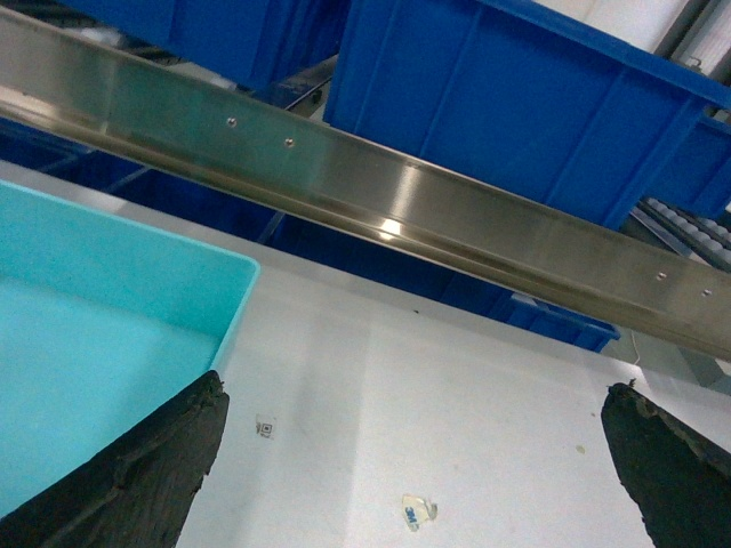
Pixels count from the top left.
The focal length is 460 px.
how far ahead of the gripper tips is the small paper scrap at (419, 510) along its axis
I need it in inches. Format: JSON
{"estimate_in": 5.9}
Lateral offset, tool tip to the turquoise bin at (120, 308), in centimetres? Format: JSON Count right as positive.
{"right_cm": -24.1}
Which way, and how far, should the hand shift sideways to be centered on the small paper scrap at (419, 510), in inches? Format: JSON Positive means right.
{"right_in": 1.0}
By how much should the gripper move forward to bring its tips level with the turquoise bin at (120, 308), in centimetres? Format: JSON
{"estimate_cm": 26.4}
